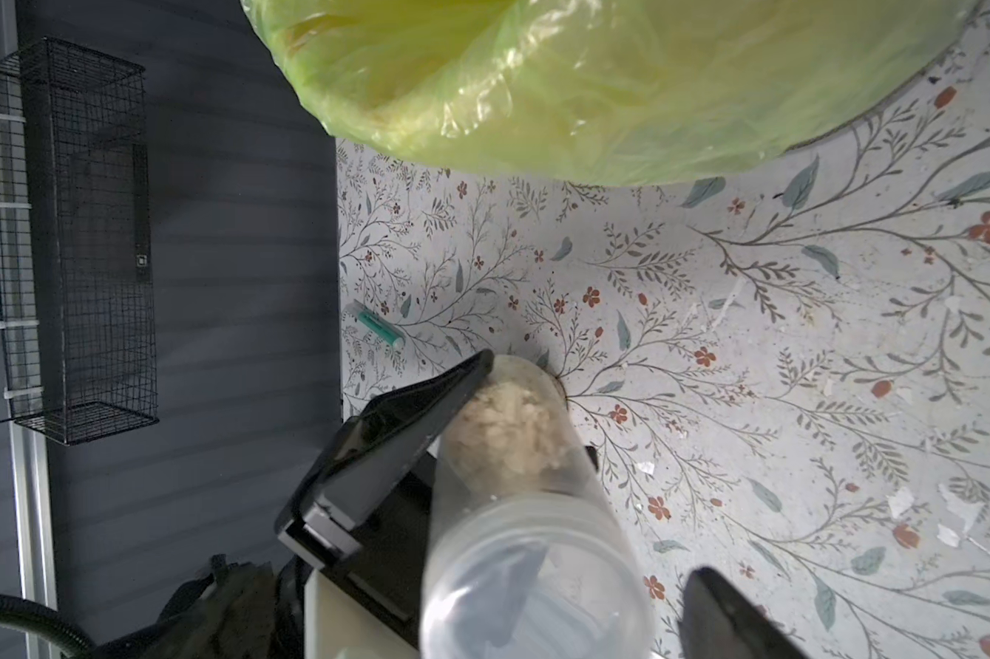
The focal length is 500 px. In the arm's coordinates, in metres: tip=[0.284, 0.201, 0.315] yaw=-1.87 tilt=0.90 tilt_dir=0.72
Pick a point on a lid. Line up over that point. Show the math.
Lid: at (573, 658)
Where the gripper would land: (537, 567)
Error right in the image ≈ 0.004 m
Error up in the image ≈ -0.020 m
Image right, in the arm's axes = (cos(yaw), sin(yaw)) = (cos(-1.87), sin(-1.87)) = (-0.295, -0.956)
Image up, in the arm's axes = (-sin(yaw), cos(yaw)) = (0.956, -0.295)
Move = error right × image right + error up × image up = 0.004 × (-0.295, -0.956) + (-0.020) × (0.956, -0.295) = (-0.020, 0.002) m
New position = tip + move = (0.284, 0.201) + (-0.020, 0.002) = (0.264, 0.203) m
Distance to move = √((-0.020)² + 0.002²) = 0.02010 m
Lined up before moving (within 0.02 m)? 0.02010 ≥ 0.02, so no
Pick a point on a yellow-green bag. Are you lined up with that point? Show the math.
Yellow-green bag: at (588, 30)
Where the gripper would land: (537, 567)
Error right in the image ≈ 0.011 m
Error up in the image ≈ 0.102 m
Image right, in the arm's axes = (cos(yaw), sin(yaw)) = (cos(-1.87), sin(-1.87)) = (-0.295, -0.956)
Image up, in the arm's axes = (-sin(yaw), cos(yaw)) = (0.956, -0.295)
Move = error right × image right + error up × image up = 0.011 × (-0.295, -0.956) + 0.102 × (0.956, -0.295) = (0.094, -0.041) m
New position = tip + move = (0.284, 0.201) + (0.094, -0.041) = (0.378, 0.160) m
Distance to move = √(0.094² + (-0.041)²) = 0.103 m
Lined up (within 0.02 m)? 0.103 ≥ 0.02, so no
